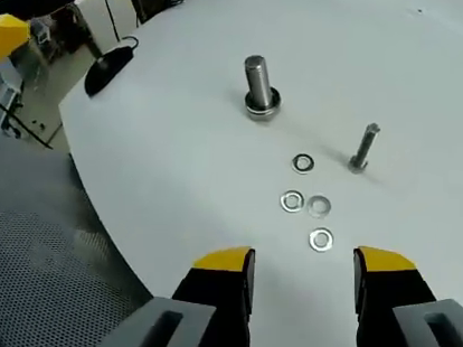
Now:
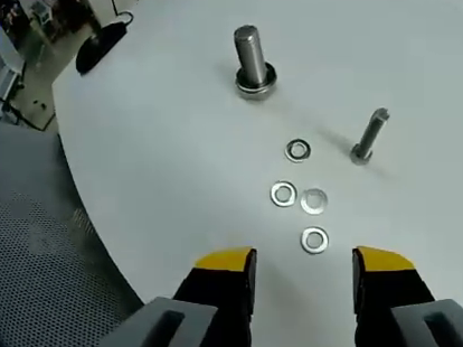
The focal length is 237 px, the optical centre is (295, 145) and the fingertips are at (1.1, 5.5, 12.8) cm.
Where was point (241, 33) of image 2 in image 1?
[250, 62]
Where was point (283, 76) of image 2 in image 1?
[286, 96]
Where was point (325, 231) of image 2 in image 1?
[330, 231]
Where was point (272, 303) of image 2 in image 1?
[275, 303]
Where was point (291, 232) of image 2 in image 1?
[300, 233]
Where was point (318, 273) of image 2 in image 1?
[325, 270]
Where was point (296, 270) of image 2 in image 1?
[303, 268]
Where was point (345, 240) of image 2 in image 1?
[347, 239]
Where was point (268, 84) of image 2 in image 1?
[274, 106]
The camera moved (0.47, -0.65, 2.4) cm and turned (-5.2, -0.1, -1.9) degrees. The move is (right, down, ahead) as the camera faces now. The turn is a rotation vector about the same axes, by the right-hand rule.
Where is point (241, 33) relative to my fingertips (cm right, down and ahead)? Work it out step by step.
Same point in image 1: (250, 62)
Lens distortion: too large to triangulate
Estimated depth: about 15.4 cm
Right of the camera: about -3.9 cm
Down from the camera: about -8.1 cm
From the fingertips = (right, down, depth) - fingertips = (-3.9, -8.1, 15.4) - (1.1, 5.5, 12.8) = (-5.0, -13.6, 2.6) cm
Between the fingers? no
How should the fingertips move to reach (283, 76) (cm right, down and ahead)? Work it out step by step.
Same point in image 1: (286, 96)
Lens distortion: small
With the camera's turn undone = (286, 96) rotated by (5.2, 0.1, 1.9) degrees = (288, 73)
Parallax in x = 288 - 283 = 5 px, too small to triangulate
Estimated depth: about 21.9 cm
Right of the camera: about -1.1 cm
Down from the camera: about -6.6 cm
From the fingertips = (right, down, depth) - fingertips = (-1.1, -6.6, 21.9) - (1.1, 5.5, 12.8) = (-2.2, -12.1, 9.1) cm
Between the fingers? no
